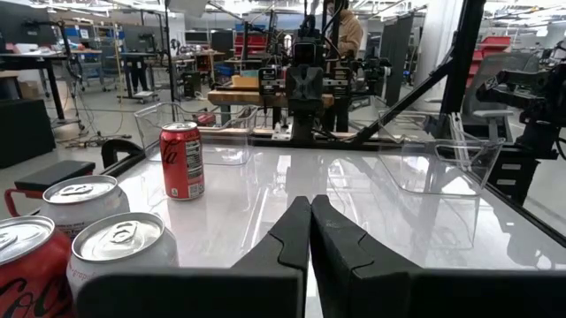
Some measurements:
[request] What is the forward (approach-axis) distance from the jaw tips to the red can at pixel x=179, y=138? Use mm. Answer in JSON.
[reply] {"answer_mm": 331}
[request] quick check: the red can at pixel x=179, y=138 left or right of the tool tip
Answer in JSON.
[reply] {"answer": "left"}
